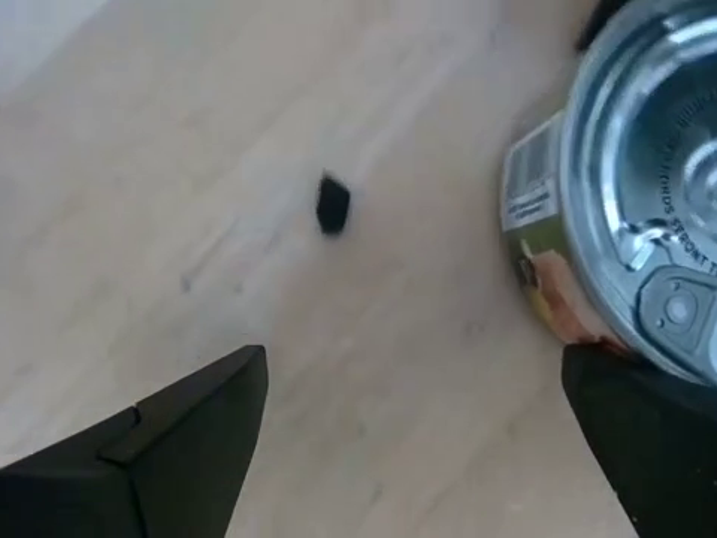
[request] What's the distance to the can near 704,178 from the camera position? (in cm) Roughly is fine. Leave out the unit.
[reply] 9
[request] I need to know if the point at 311,447 is closer than 26 centimeters to the camera. Write 1 for yes and 0 for no.
[reply] 1
[request] depth of the point at 499,147
(in cm) Roughly is fine. Leave out the unit.
[reply] 13
[request] Depth to the point at 383,84, please. (in cm) Roughly is fine. Leave out the unit.
[reply] 13
